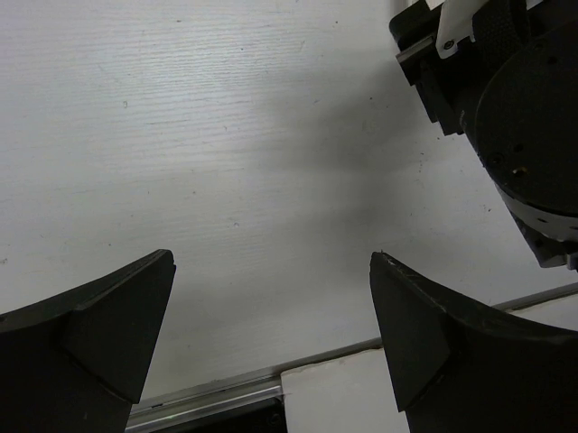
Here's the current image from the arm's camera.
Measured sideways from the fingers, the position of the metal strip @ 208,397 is 6.0 centimetres to the left.
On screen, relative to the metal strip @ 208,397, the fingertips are higher.
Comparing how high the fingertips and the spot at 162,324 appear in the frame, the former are higher.
